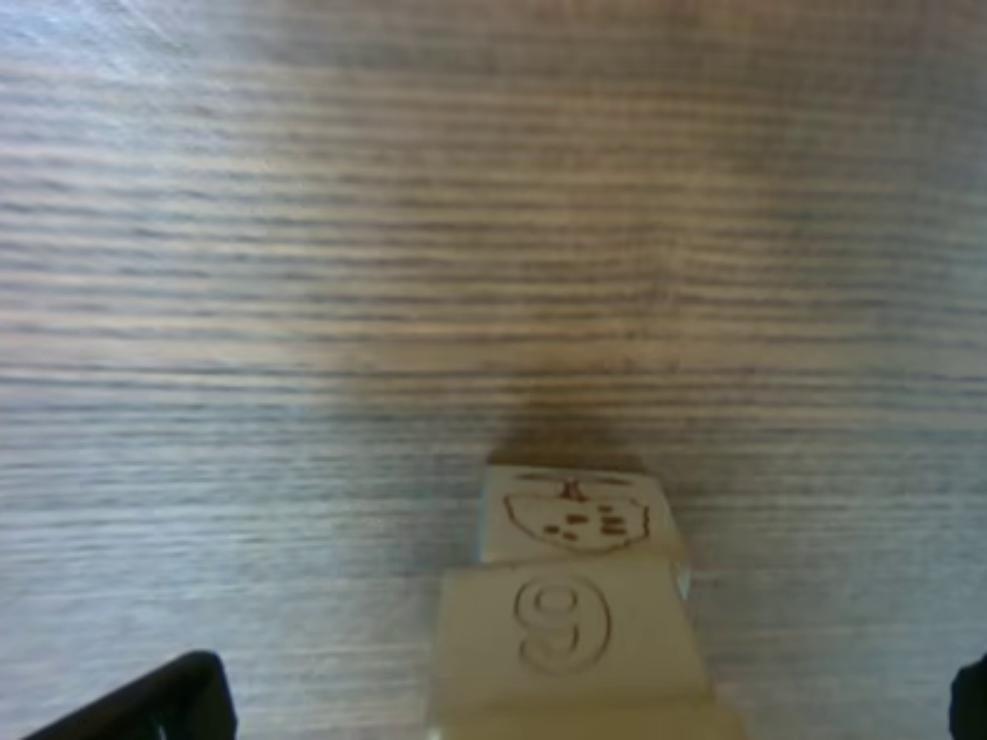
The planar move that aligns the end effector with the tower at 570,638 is 0.1 inches left and 0.4 inches up.
